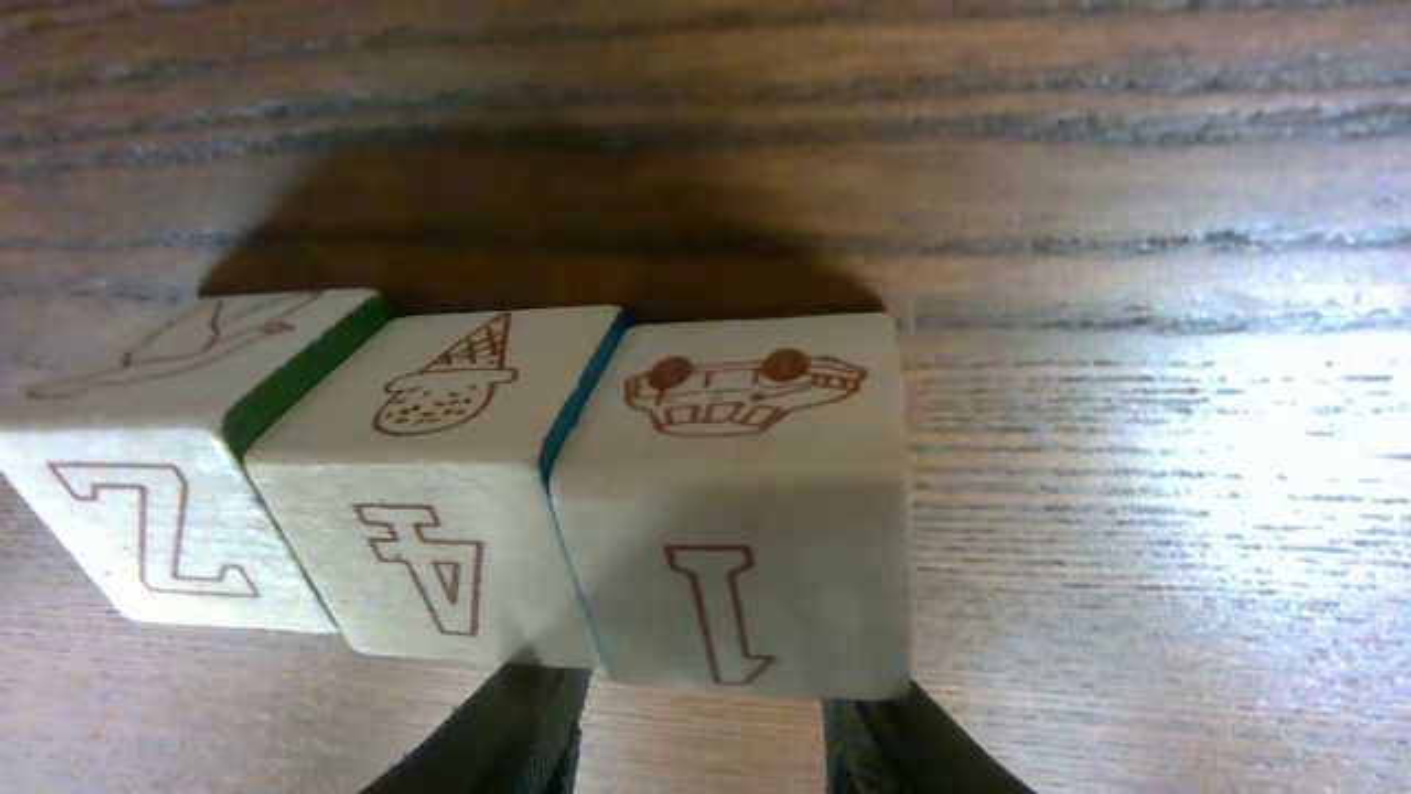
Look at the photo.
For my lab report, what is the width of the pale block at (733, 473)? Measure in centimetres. 3.0 centimetres
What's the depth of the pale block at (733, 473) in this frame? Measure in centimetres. 5.9 centimetres
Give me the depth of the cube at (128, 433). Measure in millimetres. 68 millimetres
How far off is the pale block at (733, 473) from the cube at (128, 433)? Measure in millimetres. 58 millimetres
